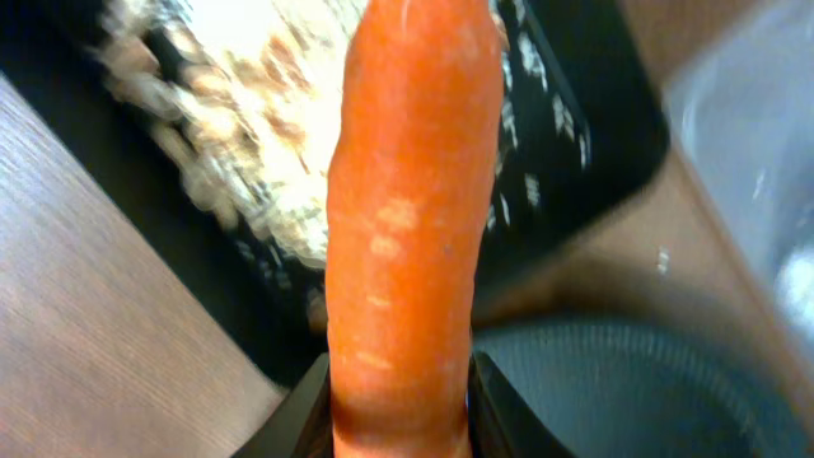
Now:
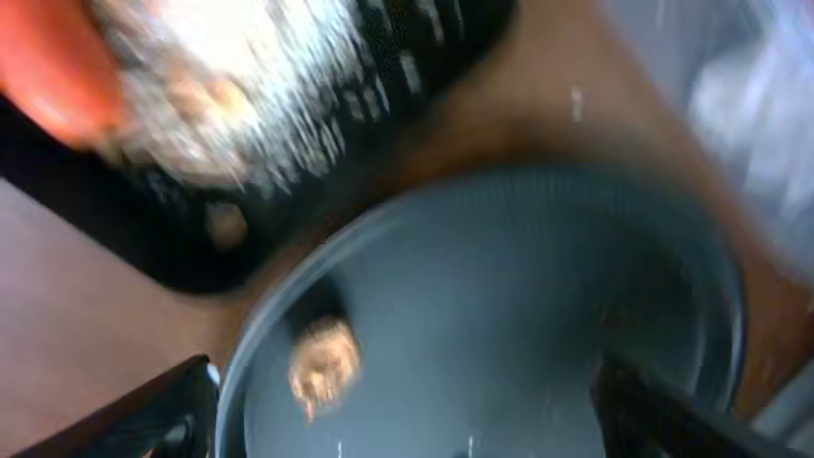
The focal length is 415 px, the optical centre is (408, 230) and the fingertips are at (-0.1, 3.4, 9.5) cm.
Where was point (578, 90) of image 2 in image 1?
[665, 249]
